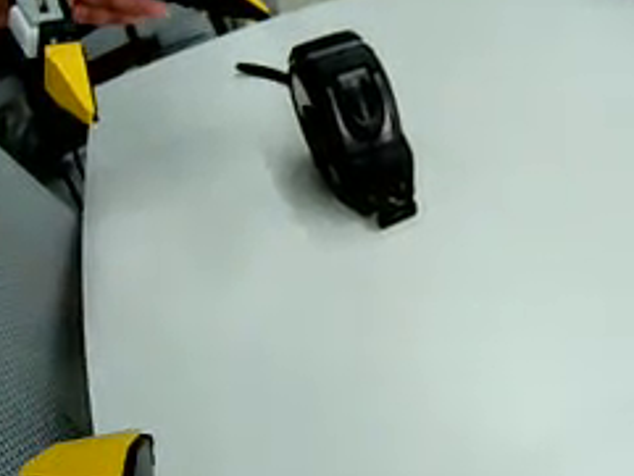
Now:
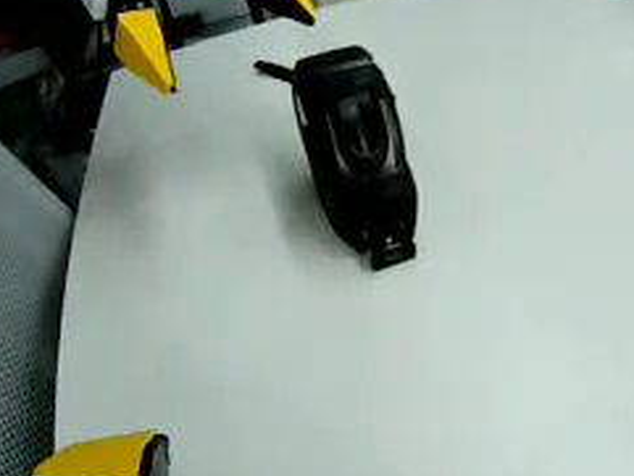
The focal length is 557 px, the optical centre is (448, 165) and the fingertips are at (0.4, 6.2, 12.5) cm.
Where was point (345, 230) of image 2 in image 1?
[349, 196]
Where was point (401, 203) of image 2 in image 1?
[400, 166]
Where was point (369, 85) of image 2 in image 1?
[363, 62]
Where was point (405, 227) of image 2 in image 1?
[406, 187]
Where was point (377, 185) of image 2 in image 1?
[376, 151]
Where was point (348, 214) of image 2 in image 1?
[352, 181]
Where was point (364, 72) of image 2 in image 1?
[356, 52]
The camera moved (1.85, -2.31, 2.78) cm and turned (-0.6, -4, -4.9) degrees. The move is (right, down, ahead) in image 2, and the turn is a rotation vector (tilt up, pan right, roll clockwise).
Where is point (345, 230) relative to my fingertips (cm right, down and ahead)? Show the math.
Match in image 1: (349, 196)
Lens distortion: small
Corrected for the turn = (349, 196) rotated by (0.6, 4, 4.9) degrees = (387, 183)
Disparity in y = 183 - 230 = -47 px
Pixels from centre = 183 - 165 = 18 px
Depth = (focal length · move down - pixels from centre · move ahead) / disparity = (557 · (-2.31) - 18 · 2.78) / (-47) = (-1286.67 - 50.04) / (-47) = -1336.71 / (-47) = 28.4 cm
Right of the camera = (x - centre x) · depth / focal length = (345 - 448) · 28.4 / 557 = -5.3 cm
Down from the camera = (y - centre y) · depth / focal length = (230 - 165) · 28.4 / 557 = 3.3 cm
From the fingertips = (right, down, depth) - fingertips = (-5.3, 3.3, 28.4) - (0.4, 6.2, 12.5) = (-5.7, -2.9, 15.9) cm
Between the fingers? no
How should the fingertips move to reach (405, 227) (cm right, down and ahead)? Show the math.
Match in image 1: (406, 187)
Lens distortion: small
Corrected for the turn = (406, 187) rotated by (0.6, 4, 4.9) degrees = (443, 179)
Disparity in y = 179 - 227 = -48 px
Pixels from centre = 179 - 165 = 14 px
Depth = (focal length · move down - pixels from centre · move ahead) / disparity = (557 · (-2.31) - 14 · 2.78) / (-48) = (-1286.67 - 38.92) / (-48) = -1325.59 / (-48) = 27.6 cm
Right of the camera = (x - centre x) · depth / focal length = (405 - 448) · 27.6 / 557 = -2.1 cm
Down from the camera = (y - centre y) · depth / focal length = (227 - 165) · 27.6 / 557 = 3.1 cm
From the fingertips = (right, down, depth) - fingertips = (-2.1, 3.1, 27.6) - (0.4, 6.2, 12.5) = (-2.5, -3.1, 15.1) cm
Between the fingers? no
